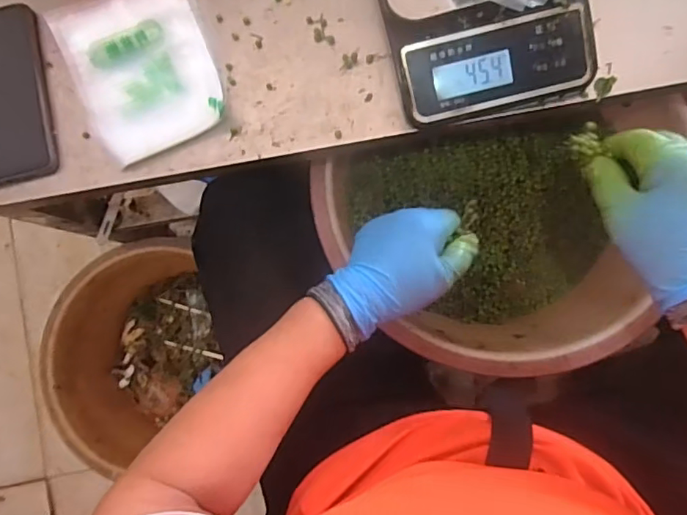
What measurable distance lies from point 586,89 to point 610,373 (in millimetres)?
270

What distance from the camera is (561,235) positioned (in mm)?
621

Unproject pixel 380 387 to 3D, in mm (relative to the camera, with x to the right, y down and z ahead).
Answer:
(38, 131, 547)

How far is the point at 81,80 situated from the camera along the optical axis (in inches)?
18.47

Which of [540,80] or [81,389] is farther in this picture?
[81,389]

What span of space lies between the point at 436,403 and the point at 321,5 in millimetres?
397

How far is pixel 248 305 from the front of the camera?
20.03 inches

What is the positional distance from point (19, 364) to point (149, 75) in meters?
0.74

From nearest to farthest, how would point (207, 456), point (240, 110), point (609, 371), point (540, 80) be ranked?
1. point (207, 456)
2. point (540, 80)
3. point (240, 110)
4. point (609, 371)

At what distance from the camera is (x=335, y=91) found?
0.45 meters

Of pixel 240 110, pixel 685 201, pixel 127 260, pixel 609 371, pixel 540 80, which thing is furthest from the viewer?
pixel 127 260

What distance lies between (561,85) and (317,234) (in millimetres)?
250

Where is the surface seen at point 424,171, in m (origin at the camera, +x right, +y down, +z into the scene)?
(0.083, -0.088, 0.548)

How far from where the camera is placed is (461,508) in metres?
0.33

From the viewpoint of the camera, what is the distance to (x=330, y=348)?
0.40 meters

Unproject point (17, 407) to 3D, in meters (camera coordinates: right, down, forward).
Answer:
(-0.574, 0.265, 0.980)

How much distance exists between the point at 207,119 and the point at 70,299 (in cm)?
49.1

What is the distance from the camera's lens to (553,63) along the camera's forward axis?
1.344 ft

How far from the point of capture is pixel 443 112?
16.61 inches

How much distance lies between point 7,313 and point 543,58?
975 millimetres

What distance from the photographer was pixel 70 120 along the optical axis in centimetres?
47.3

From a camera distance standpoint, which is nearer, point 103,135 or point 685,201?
point 685,201

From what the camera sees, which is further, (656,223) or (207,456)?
(207,456)
